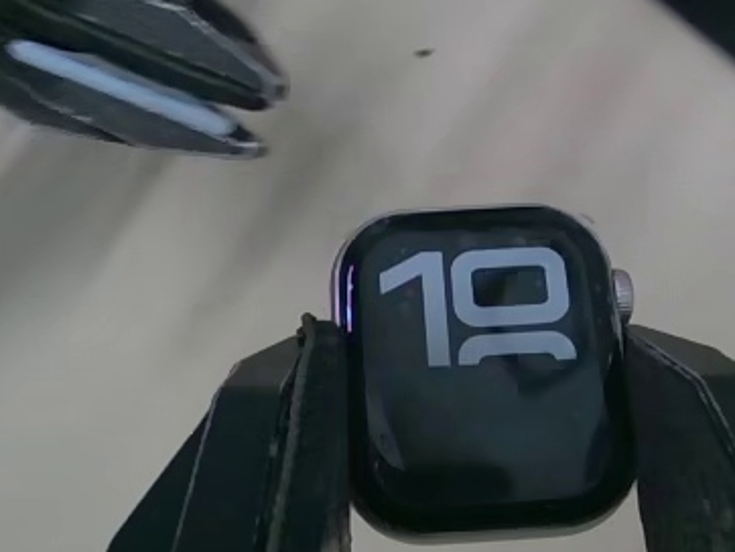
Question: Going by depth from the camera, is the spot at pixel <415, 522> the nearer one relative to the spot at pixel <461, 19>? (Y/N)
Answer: Y.

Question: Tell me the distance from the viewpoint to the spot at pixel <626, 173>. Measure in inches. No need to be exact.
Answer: 7 in.

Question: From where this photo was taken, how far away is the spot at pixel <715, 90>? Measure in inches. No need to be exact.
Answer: 7 in.

